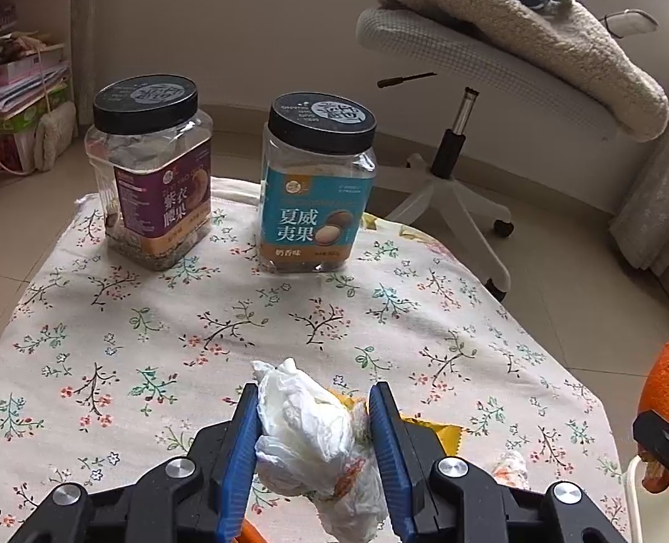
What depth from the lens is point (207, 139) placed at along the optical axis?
12.66 inches

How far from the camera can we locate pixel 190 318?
1.034 feet

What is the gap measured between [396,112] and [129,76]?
864mm

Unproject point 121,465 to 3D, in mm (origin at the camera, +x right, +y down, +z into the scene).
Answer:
(-148, 133, 214)

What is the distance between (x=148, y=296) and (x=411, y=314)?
9.71 inches

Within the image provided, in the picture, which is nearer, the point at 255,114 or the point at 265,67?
the point at 265,67

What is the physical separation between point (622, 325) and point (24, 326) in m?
1.329

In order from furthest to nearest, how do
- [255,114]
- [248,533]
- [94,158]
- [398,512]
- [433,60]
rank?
[255,114] > [433,60] > [94,158] > [248,533] > [398,512]

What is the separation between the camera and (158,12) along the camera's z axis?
0.875 m

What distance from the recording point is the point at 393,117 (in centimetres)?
115.4

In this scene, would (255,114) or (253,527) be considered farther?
(255,114)

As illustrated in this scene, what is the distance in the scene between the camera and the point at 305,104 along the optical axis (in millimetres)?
318

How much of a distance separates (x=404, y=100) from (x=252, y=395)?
1185mm

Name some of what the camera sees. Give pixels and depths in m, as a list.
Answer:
- purple-labelled jar (155, 168): 0.279 m
- teal-labelled jar (317, 187): 0.315 m
- crumpled white tissue wad (312, 443): 0.096 m
- table (86, 324): 0.288 m

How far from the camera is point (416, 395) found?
1.033 feet

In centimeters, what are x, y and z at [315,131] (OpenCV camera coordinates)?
(-1.4, -10.9, 28.6)

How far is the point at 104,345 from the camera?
27.9cm

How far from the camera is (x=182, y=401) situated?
26.2cm
